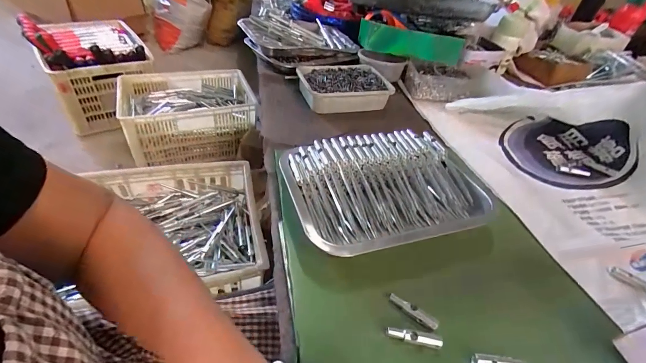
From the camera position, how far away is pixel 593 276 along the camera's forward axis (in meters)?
0.37

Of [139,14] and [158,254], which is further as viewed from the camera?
[139,14]

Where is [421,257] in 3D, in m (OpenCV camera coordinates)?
(0.114, 0.088, 0.362)

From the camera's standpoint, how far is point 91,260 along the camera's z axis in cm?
25.6

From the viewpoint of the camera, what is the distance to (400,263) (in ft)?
1.17

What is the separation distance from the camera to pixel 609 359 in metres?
0.31

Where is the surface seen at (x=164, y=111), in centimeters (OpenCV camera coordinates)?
(-57.8, -25.8, 114.9)

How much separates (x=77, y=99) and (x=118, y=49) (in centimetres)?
25.7

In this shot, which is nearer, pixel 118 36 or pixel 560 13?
pixel 560 13

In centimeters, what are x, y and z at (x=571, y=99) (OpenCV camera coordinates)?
(41.6, -13.8, 52.5)

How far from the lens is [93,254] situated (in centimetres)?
25.6

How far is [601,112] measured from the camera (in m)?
0.53

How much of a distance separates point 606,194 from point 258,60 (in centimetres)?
69.8

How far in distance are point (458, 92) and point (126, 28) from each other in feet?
4.78

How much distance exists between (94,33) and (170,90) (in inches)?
17.51

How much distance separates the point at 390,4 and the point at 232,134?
750mm

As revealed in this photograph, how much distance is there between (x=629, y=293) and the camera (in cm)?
36.2

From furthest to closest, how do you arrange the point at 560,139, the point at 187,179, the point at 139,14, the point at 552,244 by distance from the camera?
the point at 139,14
the point at 187,179
the point at 560,139
the point at 552,244

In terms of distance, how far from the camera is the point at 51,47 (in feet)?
3.66

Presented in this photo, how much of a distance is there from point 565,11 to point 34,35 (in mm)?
1831

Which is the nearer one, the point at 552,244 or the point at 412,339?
the point at 412,339

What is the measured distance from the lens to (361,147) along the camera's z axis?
1.398 ft

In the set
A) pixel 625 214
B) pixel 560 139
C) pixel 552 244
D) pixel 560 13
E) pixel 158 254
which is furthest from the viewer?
pixel 560 13
